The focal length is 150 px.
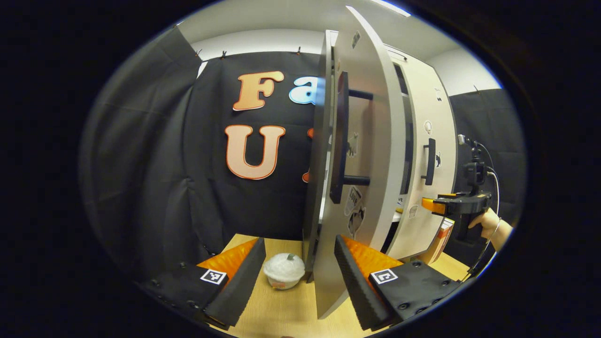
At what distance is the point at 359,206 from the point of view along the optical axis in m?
0.153

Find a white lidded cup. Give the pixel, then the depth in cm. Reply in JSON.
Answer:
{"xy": [284, 271], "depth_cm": 33.7}

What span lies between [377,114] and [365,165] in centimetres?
6.2

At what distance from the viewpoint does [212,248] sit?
0.772 metres

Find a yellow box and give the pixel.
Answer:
(441, 237)

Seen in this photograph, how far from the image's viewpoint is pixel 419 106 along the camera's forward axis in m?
0.361

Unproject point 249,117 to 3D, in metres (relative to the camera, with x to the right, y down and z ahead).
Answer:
(-0.279, -0.330, 0.738)

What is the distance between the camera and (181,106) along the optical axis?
55.2 cm

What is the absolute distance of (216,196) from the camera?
2.560 ft

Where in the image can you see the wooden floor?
(286, 314)

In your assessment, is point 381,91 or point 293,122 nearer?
point 381,91

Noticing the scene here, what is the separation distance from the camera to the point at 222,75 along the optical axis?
0.689 meters

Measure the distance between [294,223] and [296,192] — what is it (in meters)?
0.214

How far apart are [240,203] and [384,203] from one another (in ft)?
2.684

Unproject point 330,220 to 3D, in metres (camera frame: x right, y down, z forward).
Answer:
(0.061, 0.114, 0.282)

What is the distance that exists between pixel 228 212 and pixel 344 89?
906 millimetres

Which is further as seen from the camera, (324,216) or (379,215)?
(324,216)

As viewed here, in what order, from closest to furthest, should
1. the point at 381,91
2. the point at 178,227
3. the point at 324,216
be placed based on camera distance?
the point at 381,91
the point at 324,216
the point at 178,227

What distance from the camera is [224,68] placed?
688 mm

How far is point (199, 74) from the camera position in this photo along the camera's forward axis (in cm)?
61.0
